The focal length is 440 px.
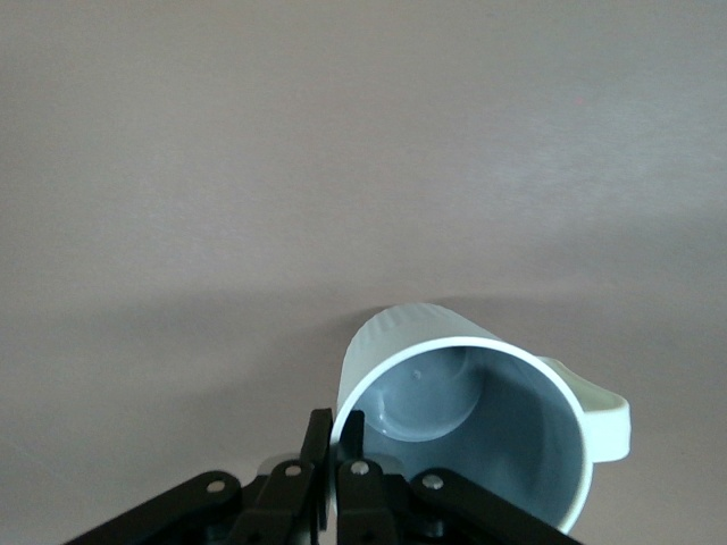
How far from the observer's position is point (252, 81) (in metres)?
0.253

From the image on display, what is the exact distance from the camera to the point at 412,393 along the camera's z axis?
223mm

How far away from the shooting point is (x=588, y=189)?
0.799 feet

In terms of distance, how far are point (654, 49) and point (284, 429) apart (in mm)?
301

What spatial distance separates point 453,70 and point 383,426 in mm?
196

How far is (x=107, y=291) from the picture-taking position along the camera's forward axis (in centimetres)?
27.1

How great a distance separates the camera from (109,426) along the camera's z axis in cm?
27.9

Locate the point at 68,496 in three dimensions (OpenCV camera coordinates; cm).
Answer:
(-19.5, 14.6, 28.6)

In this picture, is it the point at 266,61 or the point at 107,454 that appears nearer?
the point at 266,61

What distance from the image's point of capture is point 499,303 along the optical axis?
0.831 feet

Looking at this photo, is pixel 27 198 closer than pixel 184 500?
No

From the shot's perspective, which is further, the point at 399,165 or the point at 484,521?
the point at 399,165

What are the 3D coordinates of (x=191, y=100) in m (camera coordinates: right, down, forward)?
(-0.103, -0.103, 0.257)

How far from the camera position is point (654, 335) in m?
0.248

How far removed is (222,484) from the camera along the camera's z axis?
10.9 cm

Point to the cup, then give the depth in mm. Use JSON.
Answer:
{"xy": [477, 419], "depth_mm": 213}

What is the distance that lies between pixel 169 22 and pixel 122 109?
0.058 metres

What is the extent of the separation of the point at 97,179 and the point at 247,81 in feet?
0.361
